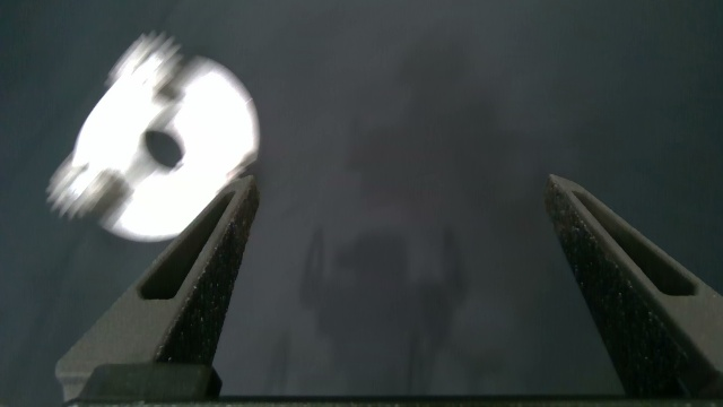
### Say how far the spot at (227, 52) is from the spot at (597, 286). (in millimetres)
327mm

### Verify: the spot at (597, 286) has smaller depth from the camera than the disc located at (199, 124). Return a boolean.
true

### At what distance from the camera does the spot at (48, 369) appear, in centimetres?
29.9cm

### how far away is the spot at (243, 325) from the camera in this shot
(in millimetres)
302mm

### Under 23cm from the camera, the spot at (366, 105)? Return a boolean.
false

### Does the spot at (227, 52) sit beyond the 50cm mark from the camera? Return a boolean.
false

